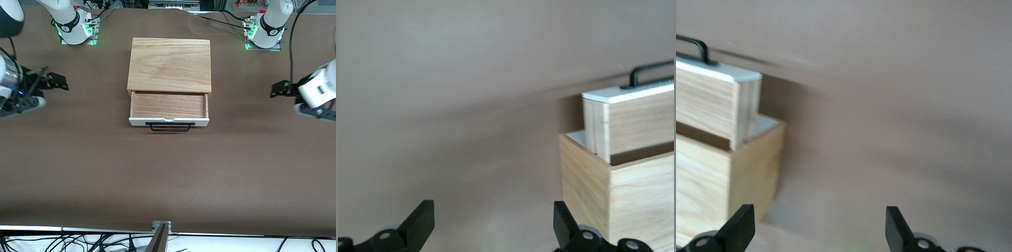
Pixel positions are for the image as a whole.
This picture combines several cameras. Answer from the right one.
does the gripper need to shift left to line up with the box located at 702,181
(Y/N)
Y
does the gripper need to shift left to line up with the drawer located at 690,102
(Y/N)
Y
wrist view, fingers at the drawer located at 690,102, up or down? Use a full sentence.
Judging by the wrist camera, the tool tip reaches alignment with the drawer located at 690,102 by moving up.
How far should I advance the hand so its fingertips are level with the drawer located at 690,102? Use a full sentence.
To be level with the drawer located at 690,102, the gripper must still advance 28.7 cm.
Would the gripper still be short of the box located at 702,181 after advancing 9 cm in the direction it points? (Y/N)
Y
